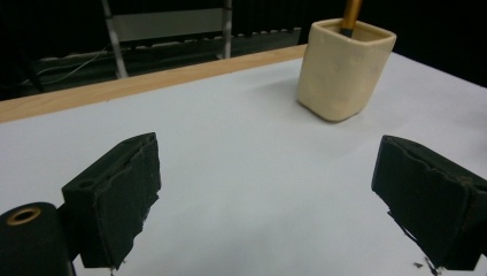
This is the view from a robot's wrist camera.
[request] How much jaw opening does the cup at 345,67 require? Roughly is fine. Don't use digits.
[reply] Ten centimetres
